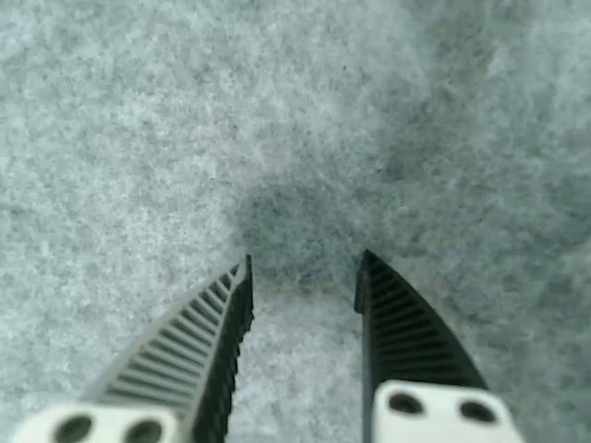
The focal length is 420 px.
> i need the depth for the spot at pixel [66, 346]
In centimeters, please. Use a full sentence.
The spot at pixel [66, 346] has a depth from the camera of 13.6 centimeters.
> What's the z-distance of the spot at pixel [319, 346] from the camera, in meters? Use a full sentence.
The camera sees the spot at pixel [319, 346] at a depth of 0.126 meters.
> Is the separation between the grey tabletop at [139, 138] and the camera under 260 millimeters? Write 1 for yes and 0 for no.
1
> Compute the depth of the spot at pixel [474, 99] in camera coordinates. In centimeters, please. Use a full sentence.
Relative to the camera, the spot at pixel [474, 99] sits at a depth of 10.9 centimeters.
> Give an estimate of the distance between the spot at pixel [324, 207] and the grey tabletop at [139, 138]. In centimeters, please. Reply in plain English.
Straight-line distance, the spot at pixel [324, 207] to the grey tabletop at [139, 138]: 5.6 centimeters.
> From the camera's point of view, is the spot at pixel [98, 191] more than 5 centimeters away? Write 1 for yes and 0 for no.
1
